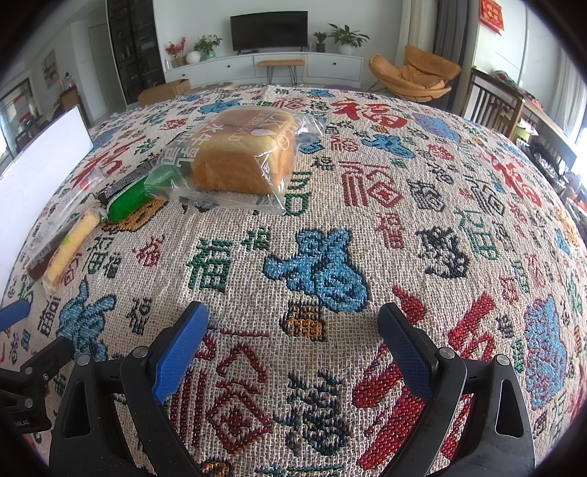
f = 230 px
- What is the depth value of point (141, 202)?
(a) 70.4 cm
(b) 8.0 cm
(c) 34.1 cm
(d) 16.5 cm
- (d) 16.5 cm
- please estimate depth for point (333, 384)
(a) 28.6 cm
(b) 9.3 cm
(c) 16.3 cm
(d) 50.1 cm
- (b) 9.3 cm
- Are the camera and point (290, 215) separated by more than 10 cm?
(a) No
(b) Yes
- (b) Yes
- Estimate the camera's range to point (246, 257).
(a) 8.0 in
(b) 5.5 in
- (b) 5.5 in
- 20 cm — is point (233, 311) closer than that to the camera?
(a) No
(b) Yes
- (b) Yes
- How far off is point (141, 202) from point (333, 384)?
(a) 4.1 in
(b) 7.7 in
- (b) 7.7 in
